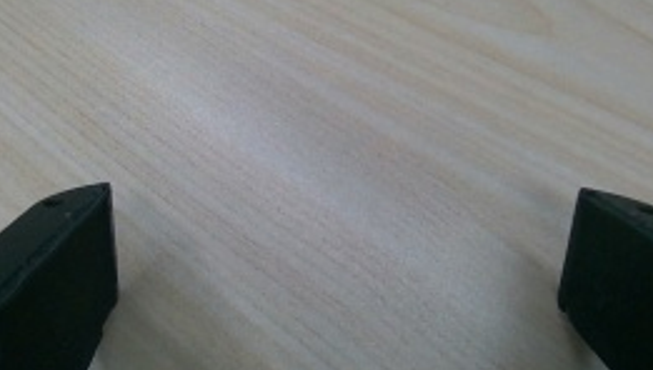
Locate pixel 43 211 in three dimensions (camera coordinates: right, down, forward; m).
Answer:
(-0.039, 0.004, 0.073)

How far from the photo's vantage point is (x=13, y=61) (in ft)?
0.404

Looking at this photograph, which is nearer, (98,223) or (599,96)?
(98,223)

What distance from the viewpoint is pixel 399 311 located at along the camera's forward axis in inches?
4.06

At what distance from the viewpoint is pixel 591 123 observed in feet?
0.411

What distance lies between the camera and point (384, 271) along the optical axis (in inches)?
4.19

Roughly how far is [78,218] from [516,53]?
0.348ft

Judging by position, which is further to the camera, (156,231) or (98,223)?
(156,231)

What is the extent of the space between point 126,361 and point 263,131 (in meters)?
0.054

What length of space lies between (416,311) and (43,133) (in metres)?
0.087

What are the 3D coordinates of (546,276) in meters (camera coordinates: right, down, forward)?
(0.042, 0.018, 0.108)

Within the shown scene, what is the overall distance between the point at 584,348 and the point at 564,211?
0.027m

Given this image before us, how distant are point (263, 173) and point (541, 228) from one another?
0.057 m

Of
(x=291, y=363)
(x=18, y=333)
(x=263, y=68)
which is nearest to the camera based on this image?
(x=18, y=333)

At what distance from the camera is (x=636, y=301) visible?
0.074m

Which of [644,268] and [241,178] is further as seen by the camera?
[241,178]

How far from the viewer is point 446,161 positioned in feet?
0.388

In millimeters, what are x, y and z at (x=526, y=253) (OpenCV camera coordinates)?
(39, 13, 110)

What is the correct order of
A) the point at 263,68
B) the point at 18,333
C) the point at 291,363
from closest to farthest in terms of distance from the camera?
1. the point at 18,333
2. the point at 291,363
3. the point at 263,68

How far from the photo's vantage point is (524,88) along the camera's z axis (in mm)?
128

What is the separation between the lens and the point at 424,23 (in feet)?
0.445

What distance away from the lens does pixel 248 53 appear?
12.8 cm
